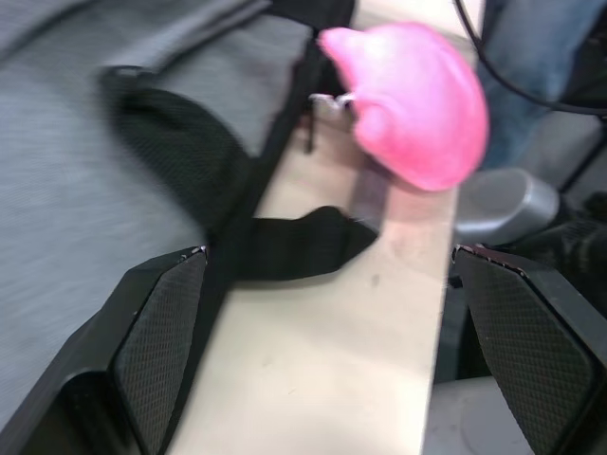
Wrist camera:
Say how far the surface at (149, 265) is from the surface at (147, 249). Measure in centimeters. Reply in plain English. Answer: Close to 7.0 cm.
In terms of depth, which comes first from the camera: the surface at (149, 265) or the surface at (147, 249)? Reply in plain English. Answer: The surface at (149, 265) is in front.
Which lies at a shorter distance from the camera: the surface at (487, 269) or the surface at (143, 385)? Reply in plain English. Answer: I'd say the surface at (143, 385).
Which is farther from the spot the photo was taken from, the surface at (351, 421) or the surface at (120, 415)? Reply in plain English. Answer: the surface at (351, 421)
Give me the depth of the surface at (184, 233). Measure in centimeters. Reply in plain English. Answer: 15.3 cm.
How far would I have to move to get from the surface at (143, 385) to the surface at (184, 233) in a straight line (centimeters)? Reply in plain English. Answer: Just about 9.4 cm.
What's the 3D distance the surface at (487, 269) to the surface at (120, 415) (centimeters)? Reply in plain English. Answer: About 8.1 cm.
